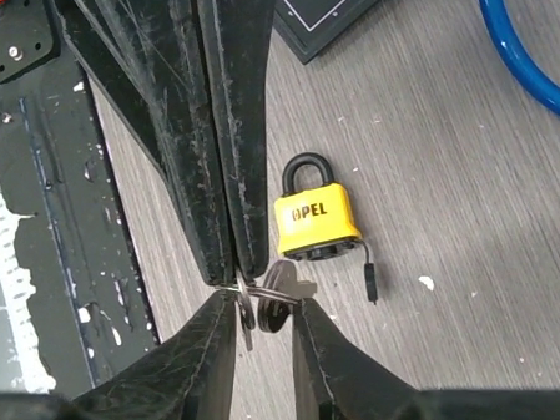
The spot at column 402, row 64 sits 34 centimetres from the camera.
In this image, the depth of the spot at column 327, row 79 is roughly 36 centimetres.
The spot at column 402, row 64 and the spot at column 412, row 374 sit about 19 centimetres from each other.
In camera coordinates, the spot at column 534, row 294 has a depth of 30 centimetres.
In this image, the depth of the spot at column 230, row 23 is roughly 9 centimetres.
